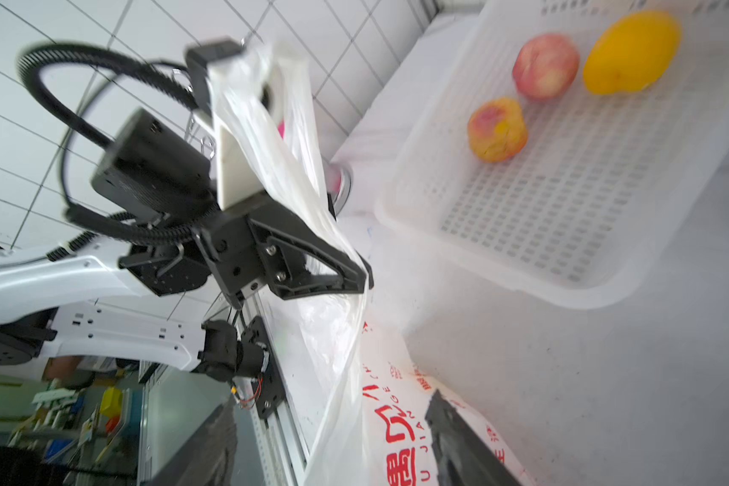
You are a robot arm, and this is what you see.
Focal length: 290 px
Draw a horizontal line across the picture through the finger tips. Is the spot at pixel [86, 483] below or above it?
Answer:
below
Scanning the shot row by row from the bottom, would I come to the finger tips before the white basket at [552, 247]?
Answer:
yes
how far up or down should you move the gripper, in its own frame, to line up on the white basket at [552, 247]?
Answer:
0.050 meters down
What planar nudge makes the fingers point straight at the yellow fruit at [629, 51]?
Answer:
0.304 meters to the right; 0.131 meters up
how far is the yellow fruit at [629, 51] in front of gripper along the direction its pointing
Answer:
~0.289 meters
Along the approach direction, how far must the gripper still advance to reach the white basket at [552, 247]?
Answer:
~0.235 meters
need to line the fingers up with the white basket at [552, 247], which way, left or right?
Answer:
right
